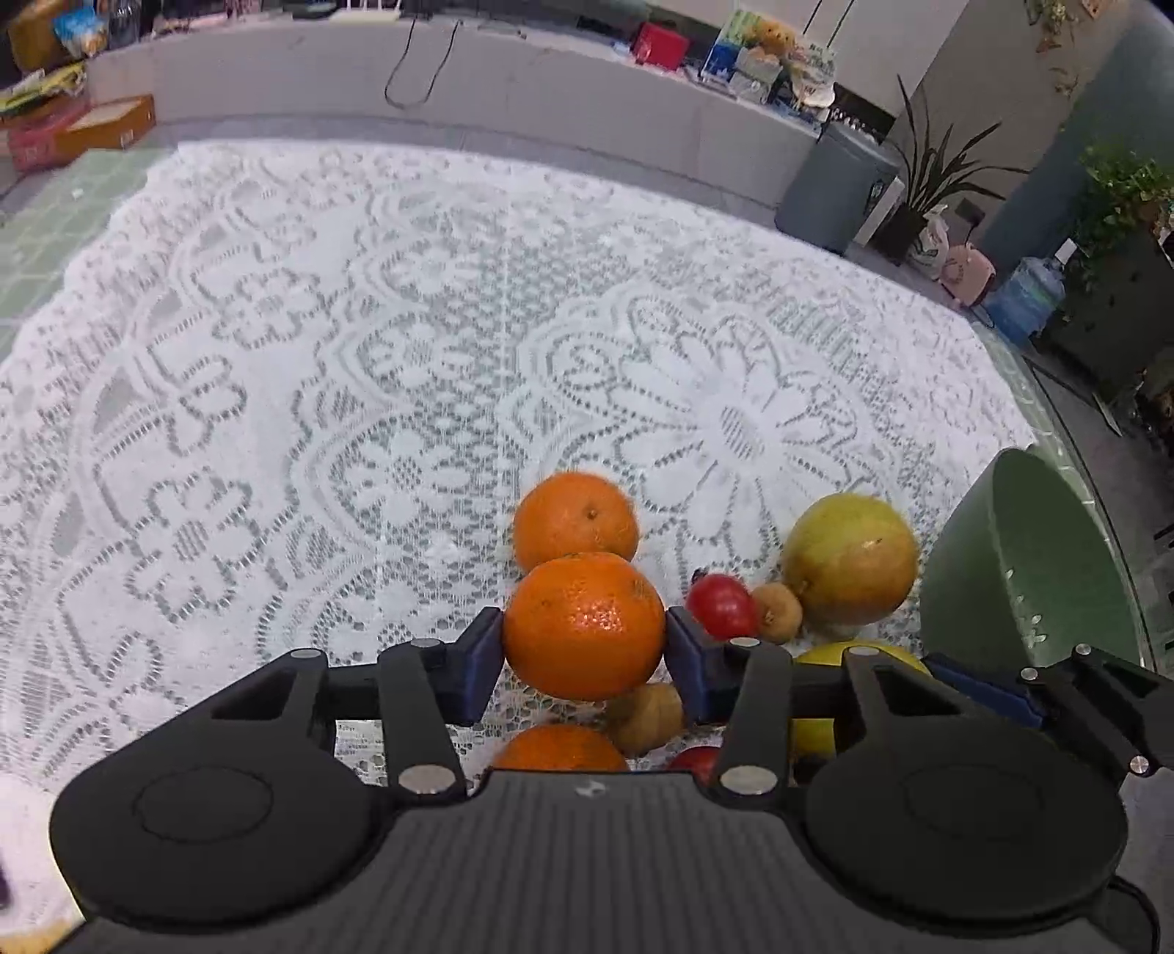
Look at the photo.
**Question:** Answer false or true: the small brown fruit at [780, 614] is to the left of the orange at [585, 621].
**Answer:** false

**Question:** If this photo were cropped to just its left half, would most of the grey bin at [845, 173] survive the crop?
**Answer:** no

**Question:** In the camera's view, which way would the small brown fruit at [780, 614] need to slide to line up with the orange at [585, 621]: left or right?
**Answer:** left

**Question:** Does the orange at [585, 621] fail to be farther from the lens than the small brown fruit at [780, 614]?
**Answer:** yes

